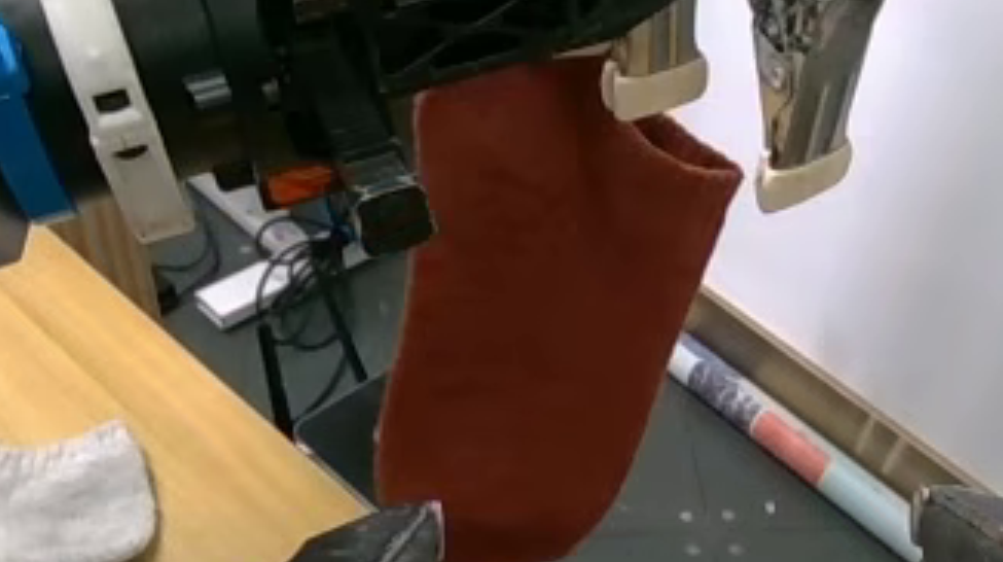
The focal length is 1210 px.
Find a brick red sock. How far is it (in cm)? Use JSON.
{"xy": [581, 214], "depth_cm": 32.4}
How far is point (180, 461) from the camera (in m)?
0.421
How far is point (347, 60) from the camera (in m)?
0.213
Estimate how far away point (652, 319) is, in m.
0.361
